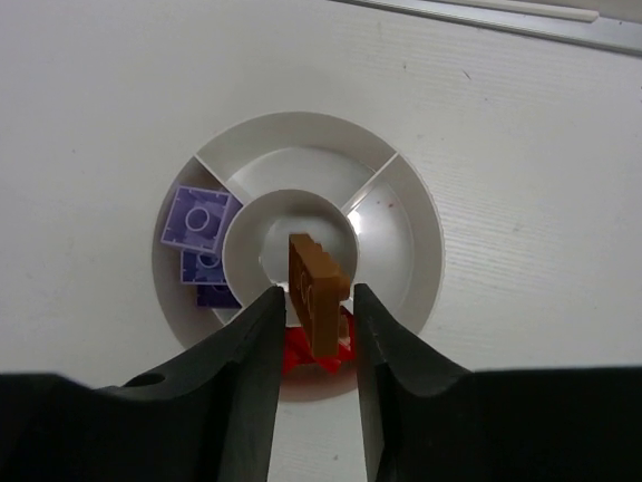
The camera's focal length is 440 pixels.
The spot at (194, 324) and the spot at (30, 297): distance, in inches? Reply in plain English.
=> Straight line: 6.4 inches.
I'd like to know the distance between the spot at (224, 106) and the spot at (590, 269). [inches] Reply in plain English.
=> Around 11.4 inches.
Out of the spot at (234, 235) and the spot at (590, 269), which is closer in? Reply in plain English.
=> The spot at (234, 235) is the nearer one.
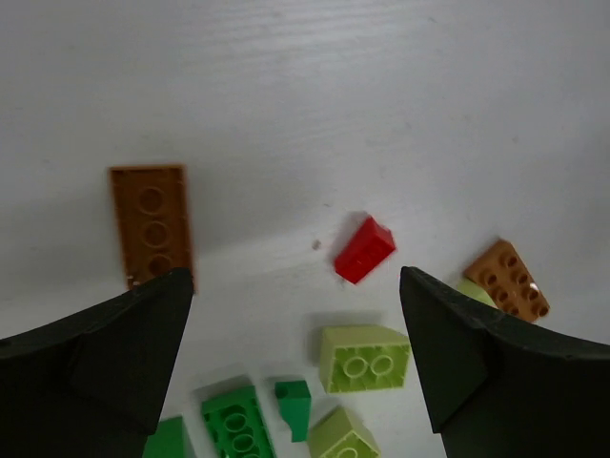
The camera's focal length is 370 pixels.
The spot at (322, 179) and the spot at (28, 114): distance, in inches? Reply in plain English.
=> Straight line: 5.2 inches.
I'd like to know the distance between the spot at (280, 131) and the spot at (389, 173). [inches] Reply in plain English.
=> Around 2.5 inches.
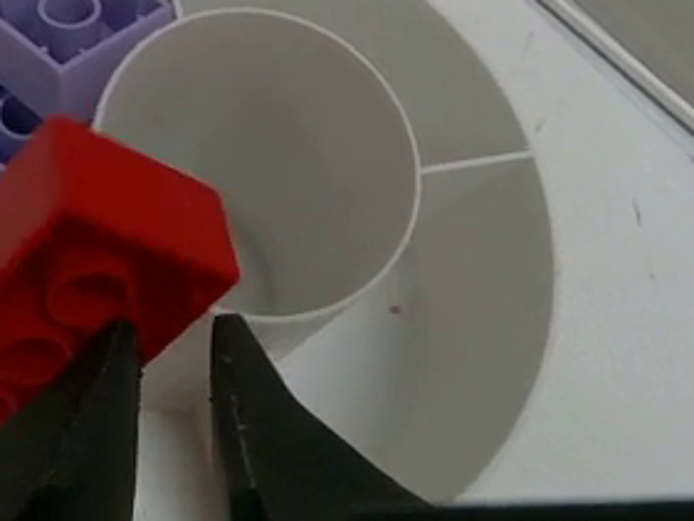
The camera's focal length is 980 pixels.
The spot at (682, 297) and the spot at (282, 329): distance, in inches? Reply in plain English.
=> Straight line: 8.6 inches.
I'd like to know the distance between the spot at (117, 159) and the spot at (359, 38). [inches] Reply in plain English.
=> Around 4.4 inches.
